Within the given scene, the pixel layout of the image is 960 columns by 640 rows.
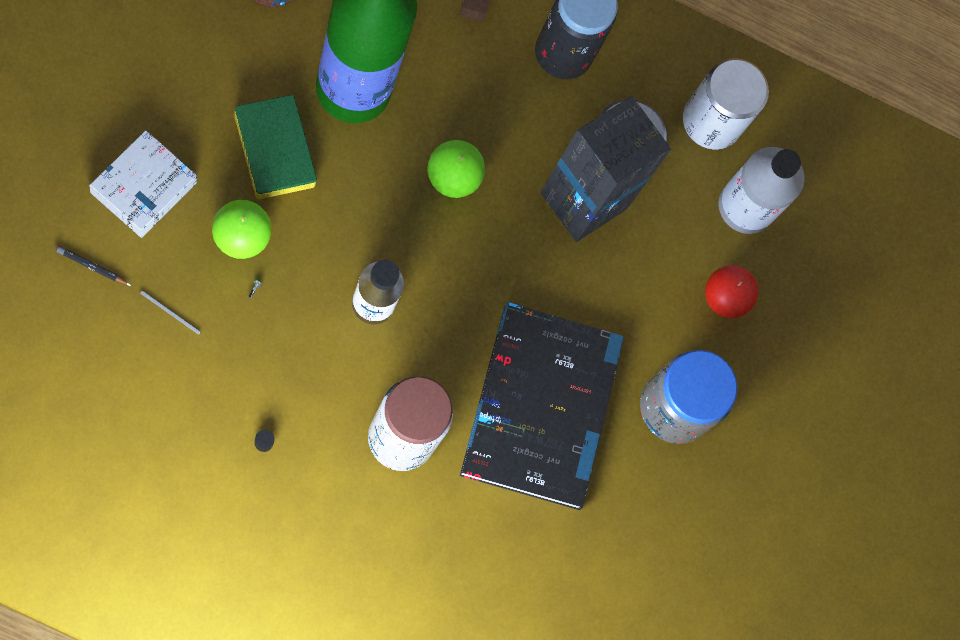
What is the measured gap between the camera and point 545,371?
2.157m

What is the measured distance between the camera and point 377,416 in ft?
6.651

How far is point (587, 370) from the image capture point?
7.104 feet

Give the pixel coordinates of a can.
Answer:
(725, 103)

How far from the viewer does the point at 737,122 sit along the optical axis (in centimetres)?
219.0

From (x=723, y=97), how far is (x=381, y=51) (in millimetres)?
413

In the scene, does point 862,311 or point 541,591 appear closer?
point 541,591

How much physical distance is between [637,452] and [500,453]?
16.1cm

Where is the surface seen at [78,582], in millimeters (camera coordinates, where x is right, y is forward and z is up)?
(-424, 2033, -277)

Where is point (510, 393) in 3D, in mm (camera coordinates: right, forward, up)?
(34, 2144, -82)

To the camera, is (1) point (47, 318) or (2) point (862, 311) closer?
(1) point (47, 318)

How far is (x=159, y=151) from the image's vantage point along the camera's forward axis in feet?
7.021

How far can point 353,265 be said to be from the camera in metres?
2.172

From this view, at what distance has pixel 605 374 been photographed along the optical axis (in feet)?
7.111

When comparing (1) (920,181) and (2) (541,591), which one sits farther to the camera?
(1) (920,181)

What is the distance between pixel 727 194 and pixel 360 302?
0.453 m

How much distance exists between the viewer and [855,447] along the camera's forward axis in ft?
7.258

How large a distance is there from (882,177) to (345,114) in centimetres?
64.9
